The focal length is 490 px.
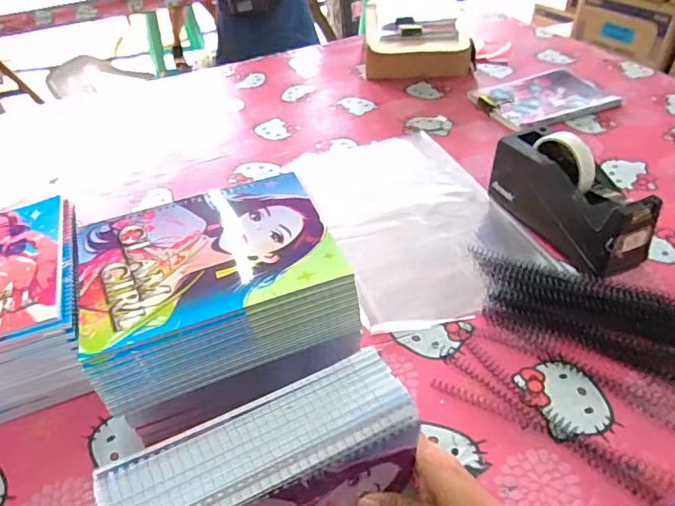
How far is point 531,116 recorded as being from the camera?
86.4 centimetres

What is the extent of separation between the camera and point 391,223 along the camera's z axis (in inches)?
26.68

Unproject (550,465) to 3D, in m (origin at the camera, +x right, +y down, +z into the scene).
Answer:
(0.182, 0.183, 0.437)

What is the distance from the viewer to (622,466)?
16.93 inches

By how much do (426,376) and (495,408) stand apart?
0.068 m

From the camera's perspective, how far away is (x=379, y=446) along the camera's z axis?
31.3 cm

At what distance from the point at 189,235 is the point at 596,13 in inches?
82.90

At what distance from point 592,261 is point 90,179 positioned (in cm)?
75.0

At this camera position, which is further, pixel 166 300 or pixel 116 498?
pixel 166 300

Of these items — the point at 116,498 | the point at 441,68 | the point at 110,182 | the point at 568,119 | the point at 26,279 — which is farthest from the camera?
the point at 441,68

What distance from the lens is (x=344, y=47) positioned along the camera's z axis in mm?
1194

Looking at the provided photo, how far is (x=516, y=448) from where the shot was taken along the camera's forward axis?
1.475 feet

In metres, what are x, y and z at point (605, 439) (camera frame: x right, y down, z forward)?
(0.236, 0.165, 0.456)

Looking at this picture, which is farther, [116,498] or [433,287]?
[433,287]

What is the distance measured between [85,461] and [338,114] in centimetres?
70.3

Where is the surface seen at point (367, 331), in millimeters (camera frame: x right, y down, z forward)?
(33, 87, 550)

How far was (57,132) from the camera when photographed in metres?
0.976

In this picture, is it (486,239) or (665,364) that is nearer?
(665,364)

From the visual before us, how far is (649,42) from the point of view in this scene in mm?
1814

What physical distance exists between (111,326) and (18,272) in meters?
0.206

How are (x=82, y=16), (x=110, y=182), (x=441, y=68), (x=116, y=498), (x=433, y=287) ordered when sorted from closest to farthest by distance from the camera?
(x=116, y=498), (x=433, y=287), (x=110, y=182), (x=441, y=68), (x=82, y=16)

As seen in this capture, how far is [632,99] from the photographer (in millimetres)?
913

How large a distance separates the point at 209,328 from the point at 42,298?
209 millimetres
